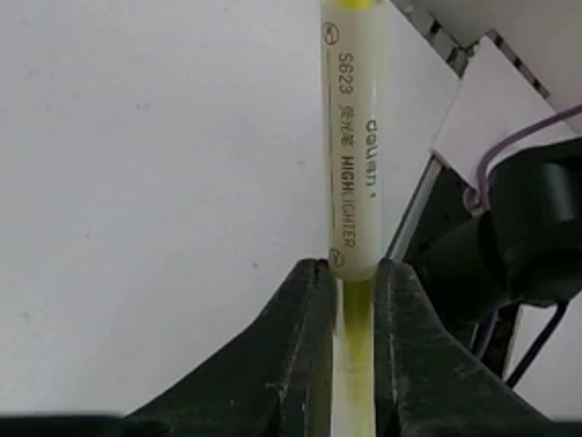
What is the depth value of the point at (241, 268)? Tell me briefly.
Around 0.461 meters.
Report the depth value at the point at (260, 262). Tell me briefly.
Maybe 0.471 meters.
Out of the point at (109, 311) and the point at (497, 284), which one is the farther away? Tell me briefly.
The point at (497, 284) is further.
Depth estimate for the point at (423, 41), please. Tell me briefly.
I'd estimate 0.678 meters.
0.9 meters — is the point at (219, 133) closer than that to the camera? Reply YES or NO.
YES.
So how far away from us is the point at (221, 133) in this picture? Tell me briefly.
The camera is 0.493 meters from the point at (221, 133).
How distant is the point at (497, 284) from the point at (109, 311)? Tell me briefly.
roughly 0.233 meters
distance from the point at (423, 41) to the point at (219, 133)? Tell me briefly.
Straight line: 0.264 meters.
